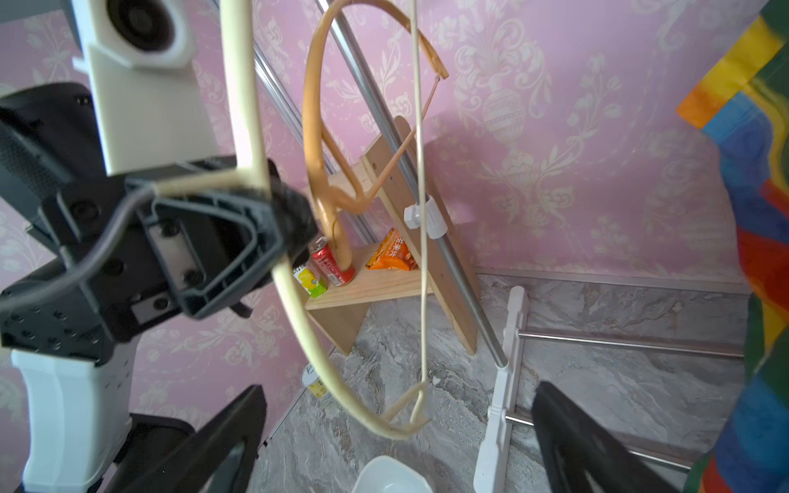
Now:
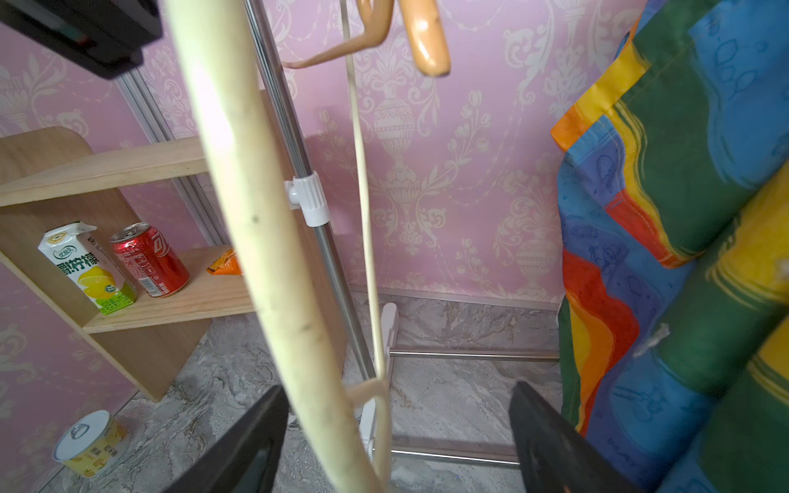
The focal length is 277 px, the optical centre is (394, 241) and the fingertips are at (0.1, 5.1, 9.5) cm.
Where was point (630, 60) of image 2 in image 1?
[762, 34]
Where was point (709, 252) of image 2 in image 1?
out of view
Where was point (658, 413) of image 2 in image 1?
[768, 430]
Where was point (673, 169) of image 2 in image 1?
out of view
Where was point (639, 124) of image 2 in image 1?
[784, 102]
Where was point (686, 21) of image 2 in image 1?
out of view
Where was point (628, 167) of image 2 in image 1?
[774, 154]
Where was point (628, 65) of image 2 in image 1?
[760, 39]
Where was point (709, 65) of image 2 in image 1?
out of view
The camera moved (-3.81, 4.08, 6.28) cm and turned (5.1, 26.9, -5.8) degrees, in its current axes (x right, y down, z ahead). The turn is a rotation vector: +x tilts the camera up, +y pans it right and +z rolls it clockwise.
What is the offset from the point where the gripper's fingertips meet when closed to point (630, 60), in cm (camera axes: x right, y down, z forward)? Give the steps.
Same point in image 1: (762, 34)
Lens distortion: small
Corrected for the turn = (762, 34) rotated by (-5.1, -26.9, 5.8) degrees = (532, 148)
Disparity in x = 532 - 630 = -98 px
Pixels from centre = 532 - 394 = 138 px
Depth = (focal length * move right - pixels from centre * move ahead) / disparity = (277 * (-3.81) - 138 * 6.28) / (-98) = (-1055.37 - 866.64) / (-98) = -1922.01 / (-98) = 19.6 cm
Right of the camera ≈ 16.8 cm
Down from the camera ≈ -12.0 cm
Offset = (right, down, depth) - fingertips = (16.8, -12.0, 19.6) - (0.1, 5.1, 9.5) = (16.7, -17.1, 10.1) cm
Would closing now pinch that exact spot? no
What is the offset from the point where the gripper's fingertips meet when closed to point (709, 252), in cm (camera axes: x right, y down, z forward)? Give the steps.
Same point in image 1: out of view, so can't triangulate
Estimated depth ≈ 16.1 cm
Right of the camera = (x - centre x) * depth / focal length = (709 - 394) * 16.1 / 277 = 18.3 cm
Down from the camera = (y - centre y) * depth / focal length = (252 - 241) * 16.1 / 277 = 0.6 cm
Offset = (right, down, depth) - fingertips = (18.3, 0.6, 16.1) - (0.1, 5.1, 9.5) = (18.2, -4.5, 6.6) cm
Would closing now pinch that exact spot? no
